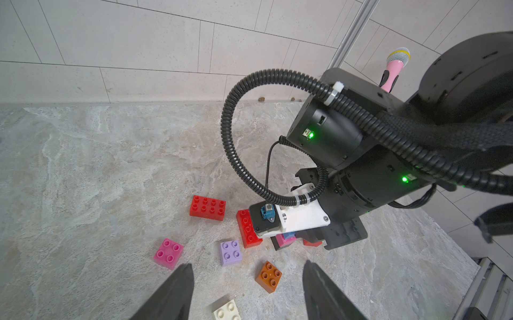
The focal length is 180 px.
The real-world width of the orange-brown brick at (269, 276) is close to 32 mm.
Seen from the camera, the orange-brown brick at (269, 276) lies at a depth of 286 mm.
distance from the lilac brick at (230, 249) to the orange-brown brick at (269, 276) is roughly 73 mm
